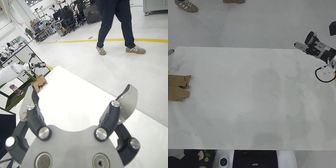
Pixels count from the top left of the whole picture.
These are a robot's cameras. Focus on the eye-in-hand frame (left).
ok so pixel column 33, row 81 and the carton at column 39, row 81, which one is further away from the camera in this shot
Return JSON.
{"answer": "pixel column 33, row 81"}
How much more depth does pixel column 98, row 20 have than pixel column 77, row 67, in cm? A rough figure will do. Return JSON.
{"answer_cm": 137}
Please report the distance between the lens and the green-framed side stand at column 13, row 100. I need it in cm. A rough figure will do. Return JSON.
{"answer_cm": 95}
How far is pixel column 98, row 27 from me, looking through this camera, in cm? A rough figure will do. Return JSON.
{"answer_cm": 278}
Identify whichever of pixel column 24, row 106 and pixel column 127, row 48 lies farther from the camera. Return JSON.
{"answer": "pixel column 127, row 48"}
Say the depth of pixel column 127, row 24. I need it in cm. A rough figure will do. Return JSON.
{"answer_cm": 110}
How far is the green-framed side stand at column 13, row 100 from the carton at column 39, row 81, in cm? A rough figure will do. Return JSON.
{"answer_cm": 71}
